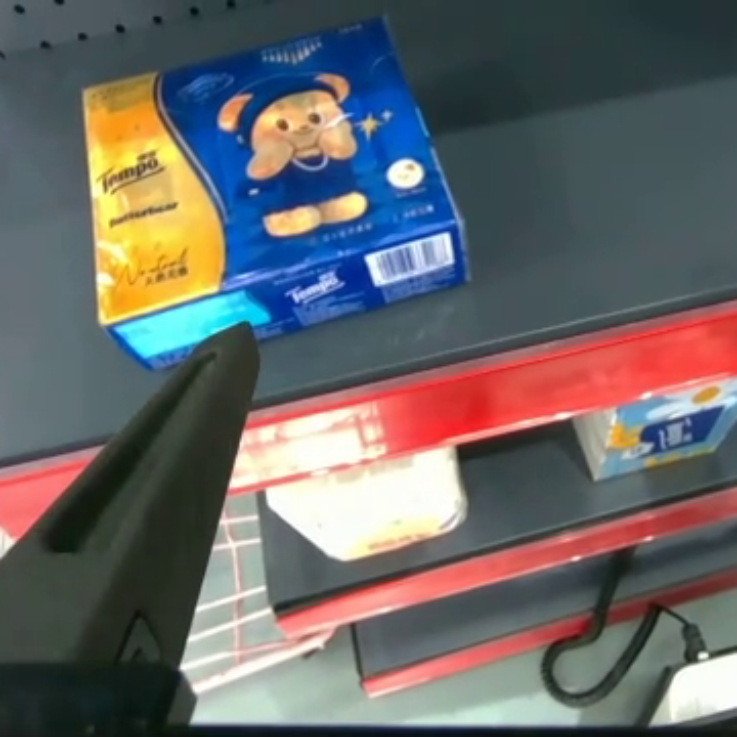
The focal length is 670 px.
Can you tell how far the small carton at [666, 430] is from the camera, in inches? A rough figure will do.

25 inches

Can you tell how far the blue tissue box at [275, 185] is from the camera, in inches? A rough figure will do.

12 inches

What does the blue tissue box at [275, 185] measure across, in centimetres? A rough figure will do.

16 centimetres

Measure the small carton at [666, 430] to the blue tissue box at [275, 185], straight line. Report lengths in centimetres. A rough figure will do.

45 centimetres

